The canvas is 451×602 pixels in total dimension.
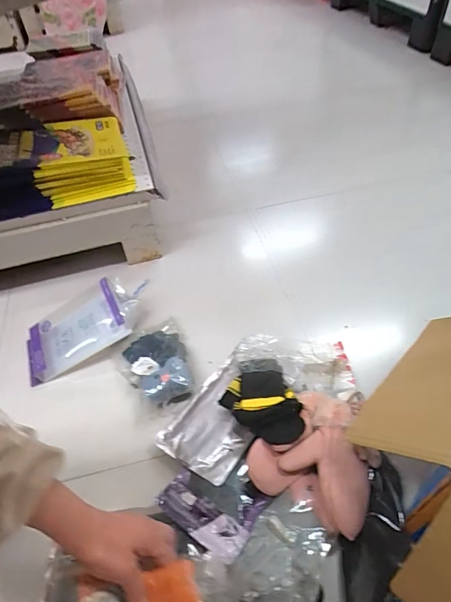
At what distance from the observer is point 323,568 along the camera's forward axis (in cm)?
52.3

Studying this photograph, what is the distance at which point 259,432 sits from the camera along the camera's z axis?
58.3 cm

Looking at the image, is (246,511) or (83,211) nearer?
(246,511)

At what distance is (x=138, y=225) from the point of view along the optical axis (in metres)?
0.87

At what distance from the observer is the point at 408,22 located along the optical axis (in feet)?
7.18

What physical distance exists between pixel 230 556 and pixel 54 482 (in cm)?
24.4

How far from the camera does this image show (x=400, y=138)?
120.5 centimetres

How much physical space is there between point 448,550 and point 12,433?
430mm

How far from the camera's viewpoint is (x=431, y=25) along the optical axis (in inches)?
64.87

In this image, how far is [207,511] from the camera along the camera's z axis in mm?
538

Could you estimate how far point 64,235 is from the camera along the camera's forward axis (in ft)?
2.73

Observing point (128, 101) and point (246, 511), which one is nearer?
point (246, 511)

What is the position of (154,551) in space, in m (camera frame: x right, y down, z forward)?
(-0.075, 0.266, 0.421)

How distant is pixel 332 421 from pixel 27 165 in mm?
757

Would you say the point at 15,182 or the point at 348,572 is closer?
the point at 348,572

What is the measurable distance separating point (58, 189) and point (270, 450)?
65.4 cm

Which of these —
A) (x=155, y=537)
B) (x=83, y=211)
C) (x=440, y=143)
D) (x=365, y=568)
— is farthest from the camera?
(x=440, y=143)

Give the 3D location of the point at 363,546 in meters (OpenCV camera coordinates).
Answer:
(0.181, 0.324, 0.523)

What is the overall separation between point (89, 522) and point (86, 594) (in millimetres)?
84

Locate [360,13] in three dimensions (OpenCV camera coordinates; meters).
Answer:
(0.715, -1.520, 2.101)

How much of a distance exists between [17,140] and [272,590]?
0.96m

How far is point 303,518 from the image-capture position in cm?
51.8

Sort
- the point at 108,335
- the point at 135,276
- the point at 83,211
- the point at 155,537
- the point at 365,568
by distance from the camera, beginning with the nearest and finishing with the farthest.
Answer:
the point at 155,537, the point at 365,568, the point at 108,335, the point at 83,211, the point at 135,276
